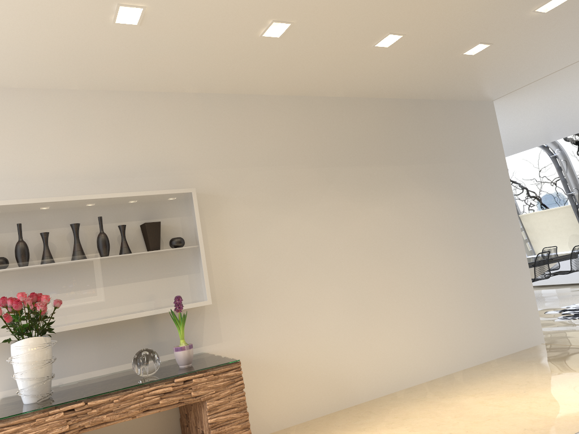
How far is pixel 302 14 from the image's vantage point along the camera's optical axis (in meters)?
3.28

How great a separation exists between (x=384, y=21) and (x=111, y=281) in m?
2.67

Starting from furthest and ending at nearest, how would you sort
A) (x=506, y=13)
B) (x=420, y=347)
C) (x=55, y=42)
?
(x=420, y=347) > (x=506, y=13) > (x=55, y=42)

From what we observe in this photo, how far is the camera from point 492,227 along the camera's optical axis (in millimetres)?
5683

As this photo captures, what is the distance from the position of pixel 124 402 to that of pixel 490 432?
236 centimetres

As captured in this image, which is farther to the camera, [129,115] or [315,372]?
[315,372]

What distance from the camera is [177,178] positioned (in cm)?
409

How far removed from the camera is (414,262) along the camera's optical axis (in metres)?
5.08

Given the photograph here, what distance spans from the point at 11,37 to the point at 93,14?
0.54 meters

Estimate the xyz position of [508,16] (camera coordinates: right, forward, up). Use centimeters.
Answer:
(167, 381, 152)

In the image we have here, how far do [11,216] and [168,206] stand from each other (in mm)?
1053

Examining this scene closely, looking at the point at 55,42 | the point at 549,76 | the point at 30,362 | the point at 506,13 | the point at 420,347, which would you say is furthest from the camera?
the point at 549,76

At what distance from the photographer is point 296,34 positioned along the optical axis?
139 inches

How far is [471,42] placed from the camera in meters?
4.18

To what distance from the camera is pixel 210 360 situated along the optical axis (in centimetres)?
343

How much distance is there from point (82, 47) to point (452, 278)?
4.06m

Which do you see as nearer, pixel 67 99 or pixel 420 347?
pixel 67 99

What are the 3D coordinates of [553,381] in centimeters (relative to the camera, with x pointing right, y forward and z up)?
(222, 423, -139)

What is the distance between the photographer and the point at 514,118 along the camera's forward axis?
23.4 feet

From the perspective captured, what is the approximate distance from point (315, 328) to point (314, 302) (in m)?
0.23

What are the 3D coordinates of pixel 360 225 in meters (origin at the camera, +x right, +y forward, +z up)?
(0.69, 4.85, -0.08)

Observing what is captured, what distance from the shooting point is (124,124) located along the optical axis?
13.0 feet
